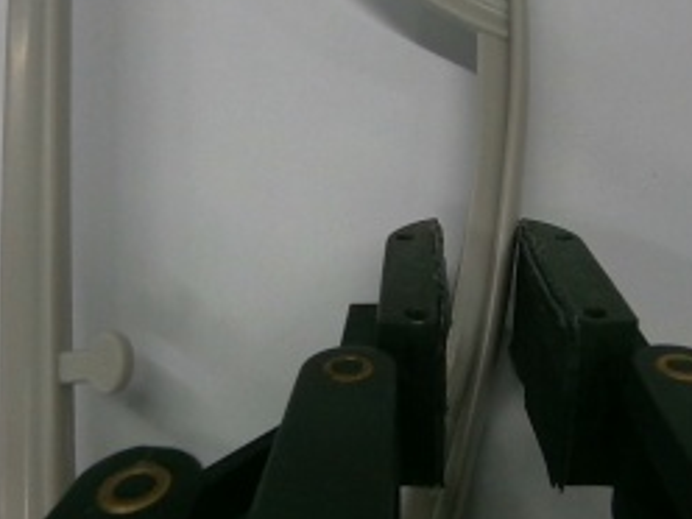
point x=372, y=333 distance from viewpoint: 0.079 m
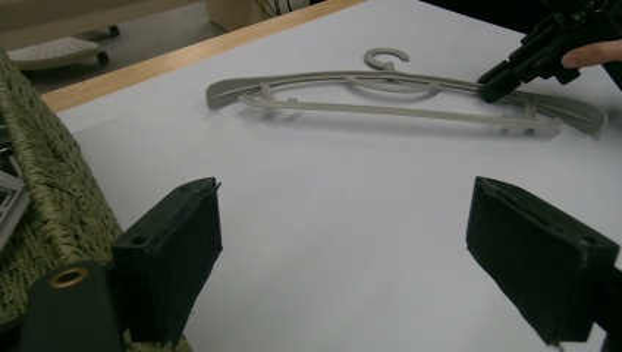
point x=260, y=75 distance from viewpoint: 0.411 m
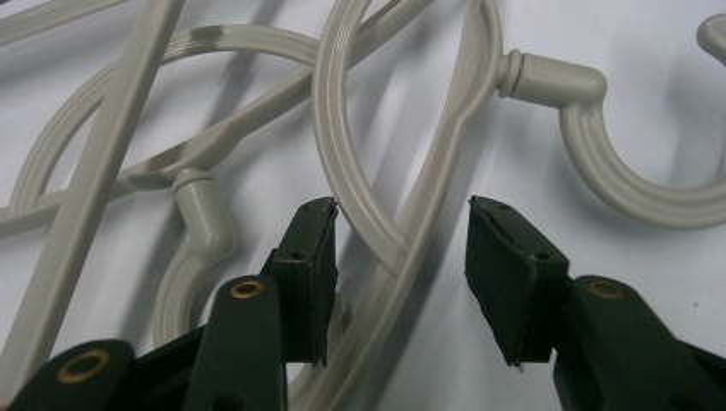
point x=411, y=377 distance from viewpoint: 0.109 m
